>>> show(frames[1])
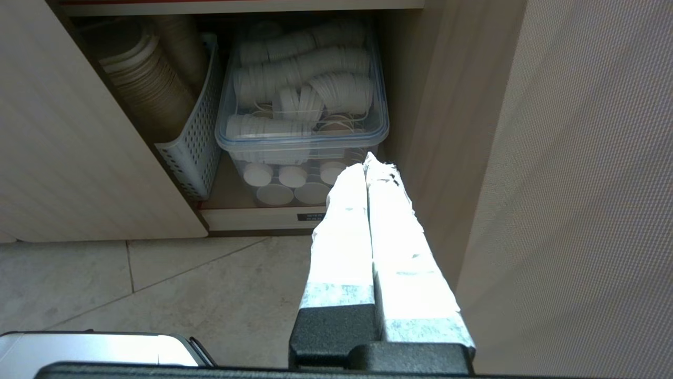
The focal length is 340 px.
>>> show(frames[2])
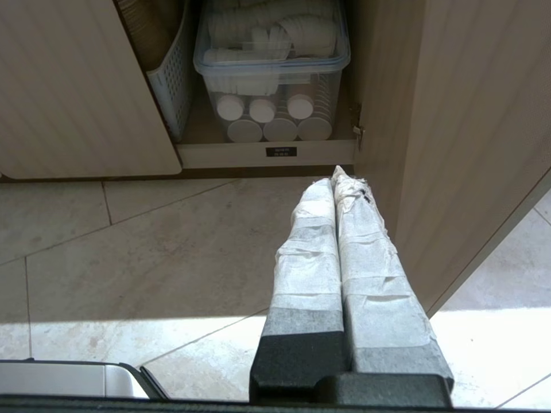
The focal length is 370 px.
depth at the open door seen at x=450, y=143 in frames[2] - 38 cm.
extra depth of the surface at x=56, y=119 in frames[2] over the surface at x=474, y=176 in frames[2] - 42 cm.
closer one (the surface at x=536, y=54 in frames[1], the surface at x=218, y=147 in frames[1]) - The surface at x=536, y=54 in frames[1].
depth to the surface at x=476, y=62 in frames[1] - 30 cm.
